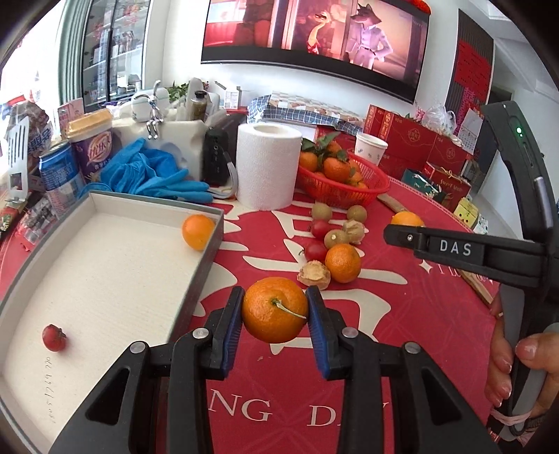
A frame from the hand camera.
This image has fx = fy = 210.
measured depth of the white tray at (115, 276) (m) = 0.163
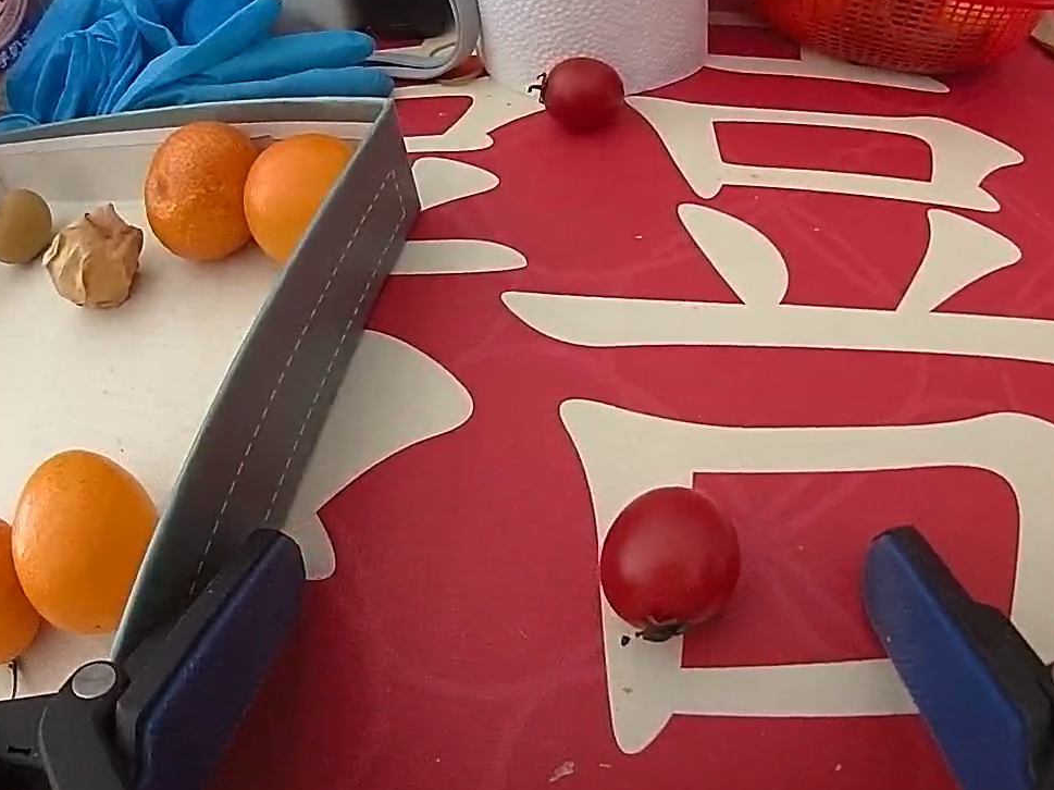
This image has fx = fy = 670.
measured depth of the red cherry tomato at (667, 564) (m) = 0.095
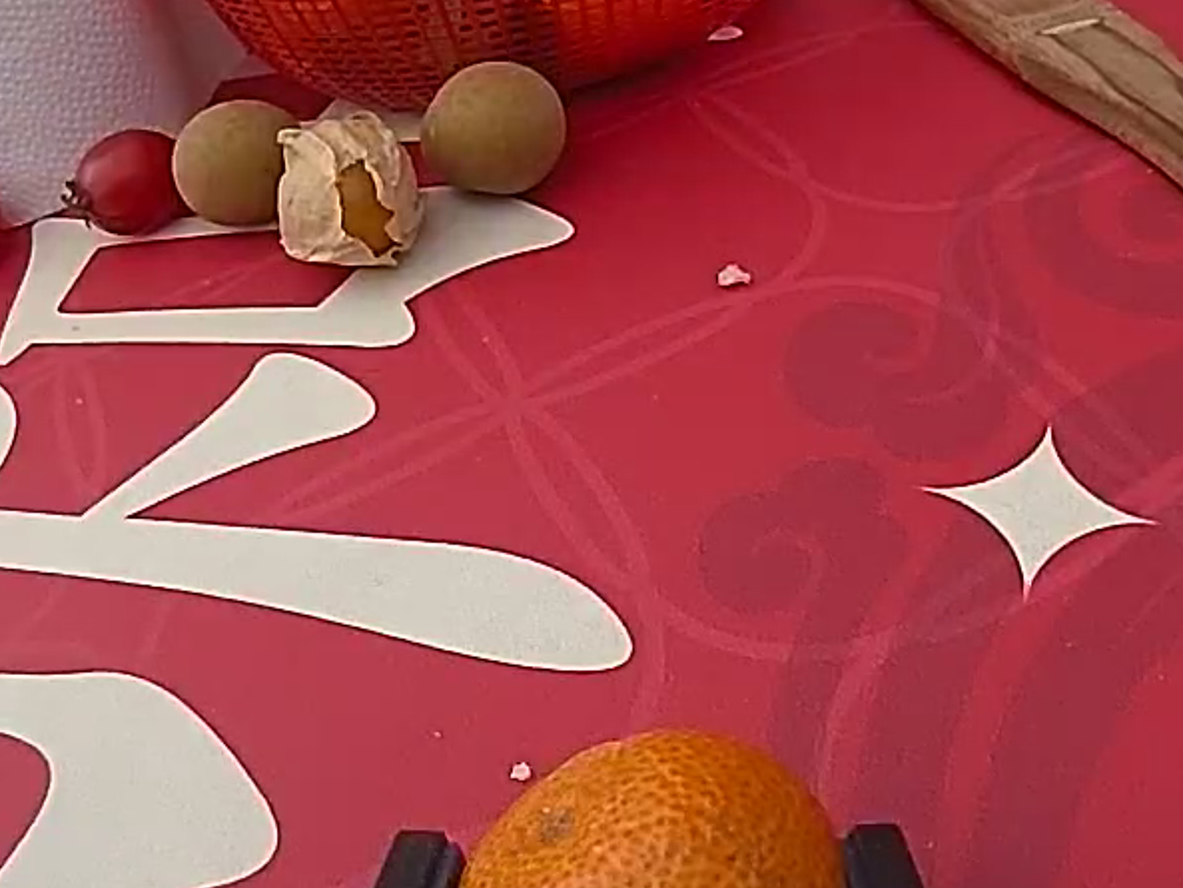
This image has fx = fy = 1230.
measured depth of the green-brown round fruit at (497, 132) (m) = 0.208
